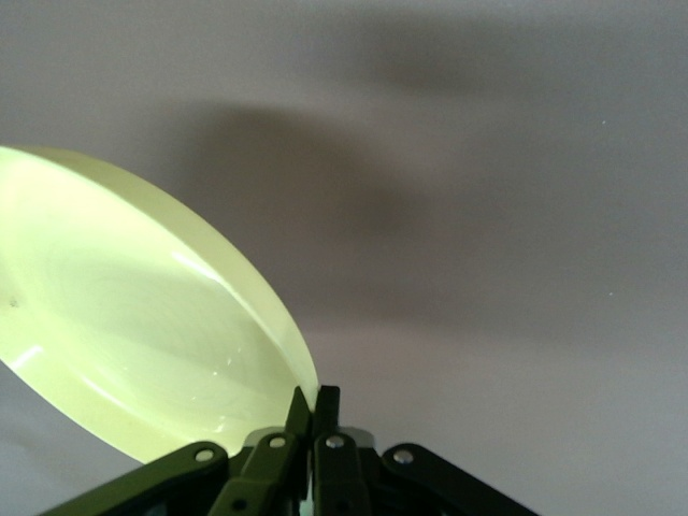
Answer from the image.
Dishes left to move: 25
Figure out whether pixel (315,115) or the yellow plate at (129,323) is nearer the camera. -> The yellow plate at (129,323)
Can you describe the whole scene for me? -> A glossy, pale yellow-green dish is on the left, with its edge between the tips of a black gripper at the bottom. The background is a plain grey surface with soft, dark shadows across it. Metal screws or pins are visible on the gripper.
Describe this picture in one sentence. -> A black gripper is holding the rim of a shiny yellow-green dish above a plain grey surface.
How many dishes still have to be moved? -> There are 25 dishes left to move.
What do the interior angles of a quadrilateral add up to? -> 360 degrees.
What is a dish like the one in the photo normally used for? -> Holding or serving food.
